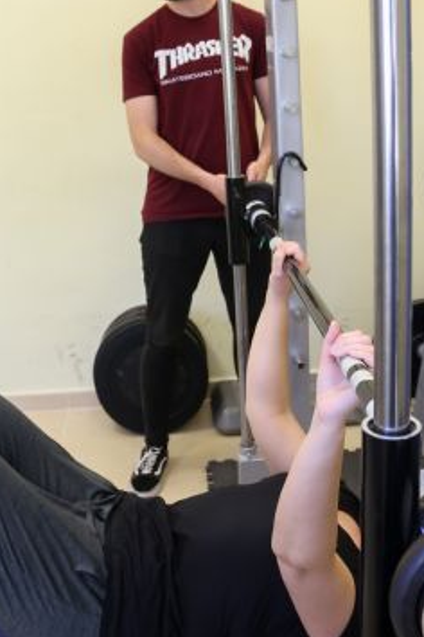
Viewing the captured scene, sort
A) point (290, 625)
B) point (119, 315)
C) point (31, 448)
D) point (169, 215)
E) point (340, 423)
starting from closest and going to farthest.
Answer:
point (340, 423), point (290, 625), point (31, 448), point (169, 215), point (119, 315)

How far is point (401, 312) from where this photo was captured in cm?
52

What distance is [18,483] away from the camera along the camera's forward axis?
4.09ft

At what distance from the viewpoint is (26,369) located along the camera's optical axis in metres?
2.88

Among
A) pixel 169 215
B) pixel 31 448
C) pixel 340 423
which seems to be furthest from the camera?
pixel 169 215

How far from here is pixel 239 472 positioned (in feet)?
6.72

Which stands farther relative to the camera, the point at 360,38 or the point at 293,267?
the point at 360,38

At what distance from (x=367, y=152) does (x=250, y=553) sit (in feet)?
6.03

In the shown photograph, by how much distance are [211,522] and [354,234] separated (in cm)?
168

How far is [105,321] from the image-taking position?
282 centimetres

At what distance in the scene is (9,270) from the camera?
2744mm

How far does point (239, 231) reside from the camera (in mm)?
1709

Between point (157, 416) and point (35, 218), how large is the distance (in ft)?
2.64

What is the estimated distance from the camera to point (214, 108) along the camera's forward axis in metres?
2.22

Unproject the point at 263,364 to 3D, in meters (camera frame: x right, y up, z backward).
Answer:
(0.08, -0.07, -1.36)

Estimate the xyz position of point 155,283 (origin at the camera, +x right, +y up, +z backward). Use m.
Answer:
(-0.16, 0.10, -2.31)

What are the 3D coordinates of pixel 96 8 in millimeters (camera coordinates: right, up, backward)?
(-363, 972, -2474)

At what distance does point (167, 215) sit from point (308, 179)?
627 millimetres

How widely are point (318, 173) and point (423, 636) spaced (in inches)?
87.2

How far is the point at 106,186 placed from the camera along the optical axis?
266 cm

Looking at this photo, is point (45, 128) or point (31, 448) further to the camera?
point (45, 128)

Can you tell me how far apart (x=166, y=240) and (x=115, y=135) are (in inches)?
21.1

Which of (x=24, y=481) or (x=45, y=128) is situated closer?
(x=24, y=481)
